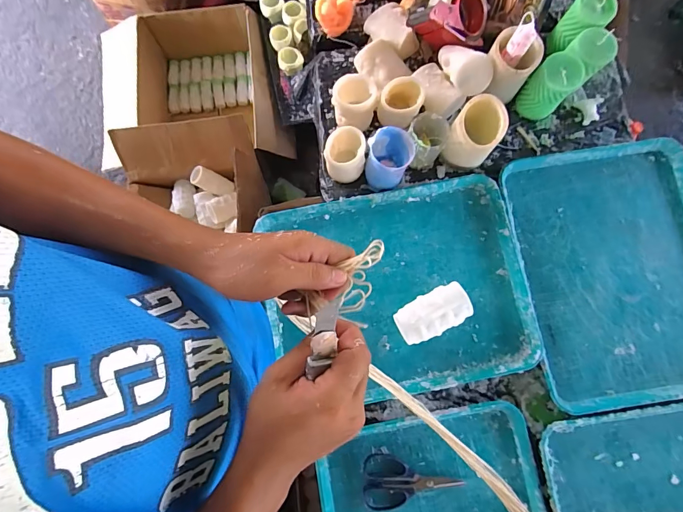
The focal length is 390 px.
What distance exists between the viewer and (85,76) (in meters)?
1.459

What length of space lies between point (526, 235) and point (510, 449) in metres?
0.363

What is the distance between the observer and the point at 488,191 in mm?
697

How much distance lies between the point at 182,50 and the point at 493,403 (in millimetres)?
1477

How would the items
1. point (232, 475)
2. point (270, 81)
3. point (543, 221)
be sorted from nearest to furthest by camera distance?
point (232, 475), point (543, 221), point (270, 81)

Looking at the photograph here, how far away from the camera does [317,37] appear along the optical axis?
2.512ft

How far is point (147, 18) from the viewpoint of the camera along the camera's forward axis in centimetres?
125.8

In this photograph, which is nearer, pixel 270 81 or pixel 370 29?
pixel 370 29

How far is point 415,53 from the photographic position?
733 millimetres

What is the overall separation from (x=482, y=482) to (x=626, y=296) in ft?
1.304

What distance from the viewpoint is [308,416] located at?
0.282 metres

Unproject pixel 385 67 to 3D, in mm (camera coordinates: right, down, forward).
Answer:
(78, -336, 692)

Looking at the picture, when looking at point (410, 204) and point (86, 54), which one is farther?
point (86, 54)

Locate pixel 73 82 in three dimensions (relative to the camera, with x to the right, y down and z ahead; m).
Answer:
(-1.001, -0.650, 1.446)

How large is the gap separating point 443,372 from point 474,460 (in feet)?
0.437

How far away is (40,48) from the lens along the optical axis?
1.446 m

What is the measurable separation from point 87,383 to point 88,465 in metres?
0.051

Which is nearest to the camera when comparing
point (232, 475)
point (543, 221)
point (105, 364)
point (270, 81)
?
point (105, 364)

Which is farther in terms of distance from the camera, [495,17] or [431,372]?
[495,17]

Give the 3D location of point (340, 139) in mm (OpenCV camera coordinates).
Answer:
(-1, -195, 645)

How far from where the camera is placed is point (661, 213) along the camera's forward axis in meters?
0.700

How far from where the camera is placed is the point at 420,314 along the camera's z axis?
2.042 ft

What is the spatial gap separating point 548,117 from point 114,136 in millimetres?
1071
